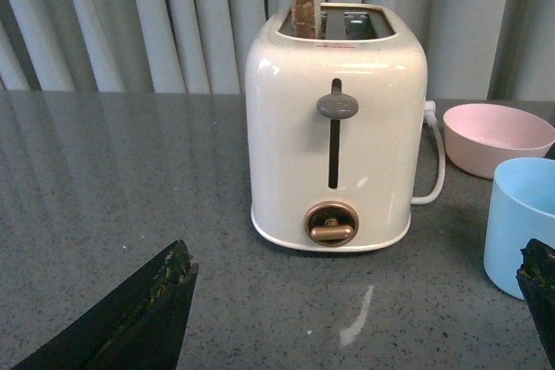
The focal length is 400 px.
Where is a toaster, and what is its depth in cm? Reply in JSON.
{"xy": [335, 101], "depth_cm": 22.8}
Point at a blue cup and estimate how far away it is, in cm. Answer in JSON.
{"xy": [550, 201], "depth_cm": 29.5}
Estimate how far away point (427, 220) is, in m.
0.359
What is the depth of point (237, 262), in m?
0.310
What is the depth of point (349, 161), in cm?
26.3
